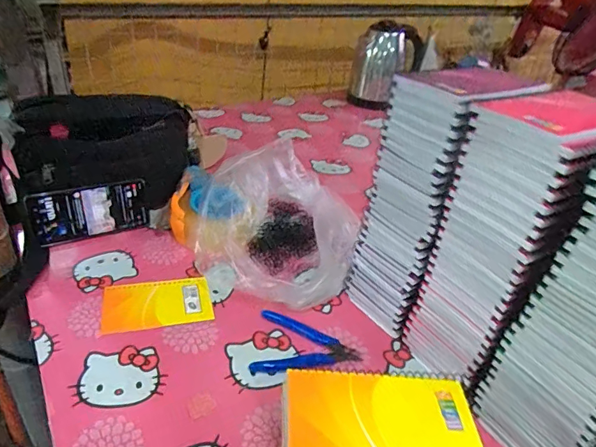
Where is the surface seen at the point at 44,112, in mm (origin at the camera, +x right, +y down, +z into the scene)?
(-341, -149, 563)

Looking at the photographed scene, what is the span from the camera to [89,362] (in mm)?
455

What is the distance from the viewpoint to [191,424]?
1.343 ft

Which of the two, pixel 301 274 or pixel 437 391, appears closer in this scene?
pixel 437 391

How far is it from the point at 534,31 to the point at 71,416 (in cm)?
200.5

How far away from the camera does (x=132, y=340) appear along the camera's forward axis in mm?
483

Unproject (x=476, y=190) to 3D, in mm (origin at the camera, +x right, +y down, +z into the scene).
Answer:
(157, -29, 399)

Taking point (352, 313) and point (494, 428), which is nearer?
point (494, 428)

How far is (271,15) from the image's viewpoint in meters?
1.243

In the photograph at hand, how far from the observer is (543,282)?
36.9 centimetres

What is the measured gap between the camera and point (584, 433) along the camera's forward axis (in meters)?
0.365

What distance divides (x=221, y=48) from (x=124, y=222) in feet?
2.495

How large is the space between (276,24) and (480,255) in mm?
1083

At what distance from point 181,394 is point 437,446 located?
25.0 cm

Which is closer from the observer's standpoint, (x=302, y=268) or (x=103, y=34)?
(x=302, y=268)

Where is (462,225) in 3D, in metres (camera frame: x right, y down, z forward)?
(0.154, 0.002, 0.426)

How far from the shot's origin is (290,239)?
0.667 m

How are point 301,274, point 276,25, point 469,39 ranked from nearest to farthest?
1. point 301,274
2. point 276,25
3. point 469,39

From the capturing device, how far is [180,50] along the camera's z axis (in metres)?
1.151

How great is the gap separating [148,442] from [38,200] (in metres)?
0.367

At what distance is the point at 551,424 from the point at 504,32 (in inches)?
66.78

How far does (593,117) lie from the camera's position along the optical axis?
38.3cm

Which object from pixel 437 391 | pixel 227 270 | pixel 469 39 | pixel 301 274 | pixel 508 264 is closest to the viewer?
pixel 437 391
